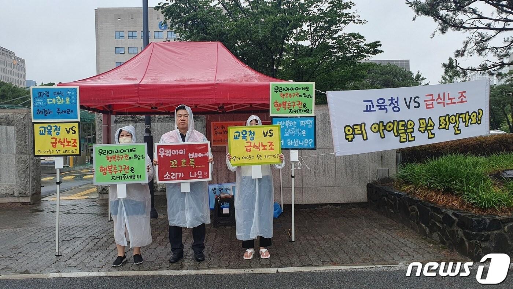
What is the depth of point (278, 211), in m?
6.41
